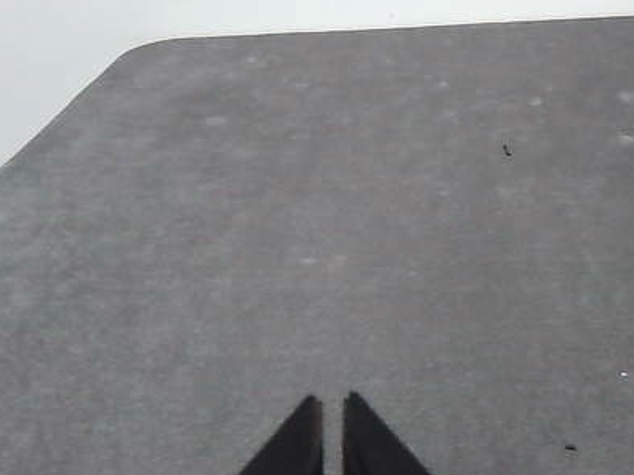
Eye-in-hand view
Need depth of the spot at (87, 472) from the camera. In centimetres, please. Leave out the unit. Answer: 27.3
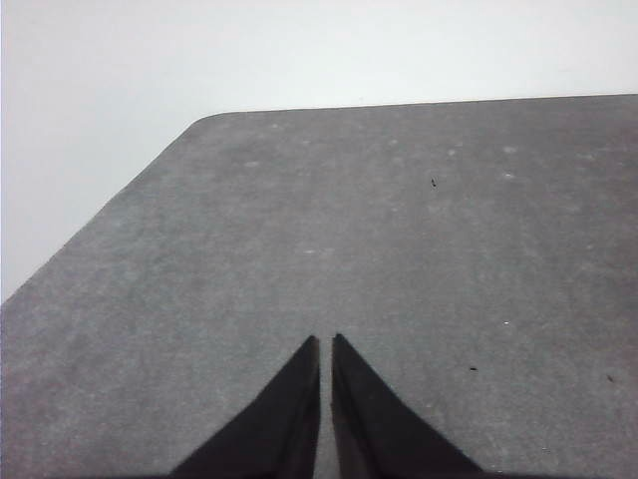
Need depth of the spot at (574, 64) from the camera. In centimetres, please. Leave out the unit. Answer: 66.0
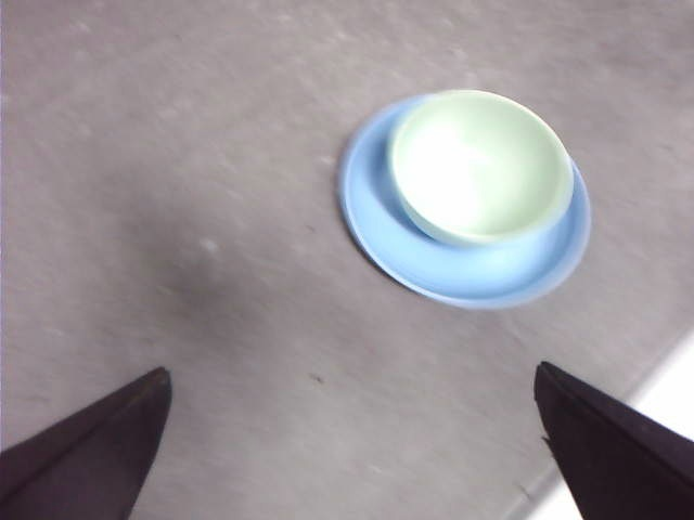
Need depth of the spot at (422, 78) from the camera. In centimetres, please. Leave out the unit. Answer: 48.0
